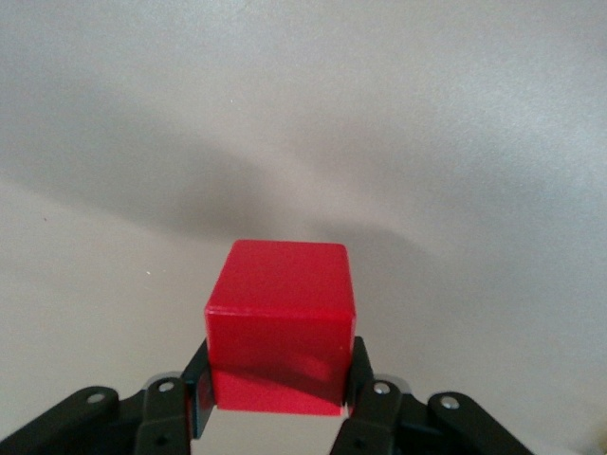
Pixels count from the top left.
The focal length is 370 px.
Operator: open gripper how much for the red block? Tell me briefly.
Robot: Best guess: 0.049 m.
Operator: What is the distance between the camera and the red block? Tell me briefly.
Robot: Estimated at 0.119 m.
